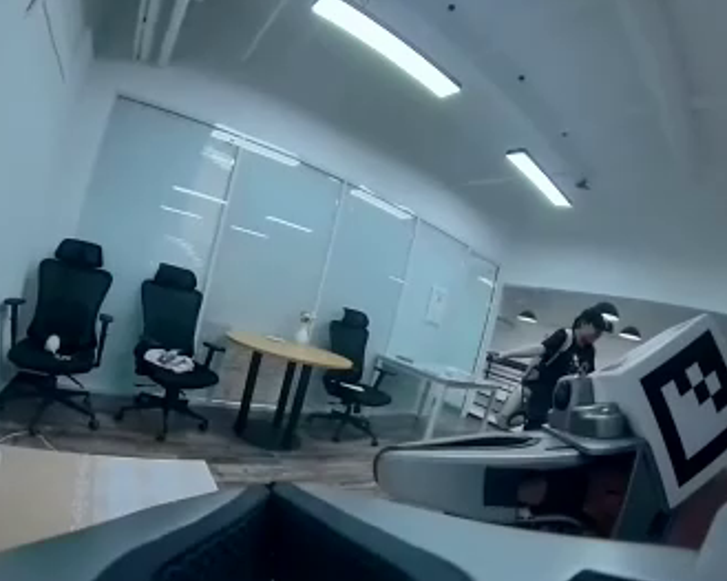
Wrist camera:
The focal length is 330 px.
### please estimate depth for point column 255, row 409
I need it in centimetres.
About 271.7 centimetres.

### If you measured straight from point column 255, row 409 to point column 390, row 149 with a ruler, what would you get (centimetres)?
Approximately 302.0 centimetres.

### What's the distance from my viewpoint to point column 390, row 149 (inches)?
Around 142.8 inches.

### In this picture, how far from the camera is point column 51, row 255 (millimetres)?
1666 millimetres.

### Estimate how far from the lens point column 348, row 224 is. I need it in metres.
Estimated at 3.313 metres.

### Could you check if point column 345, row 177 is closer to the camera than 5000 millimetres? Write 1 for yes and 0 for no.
1

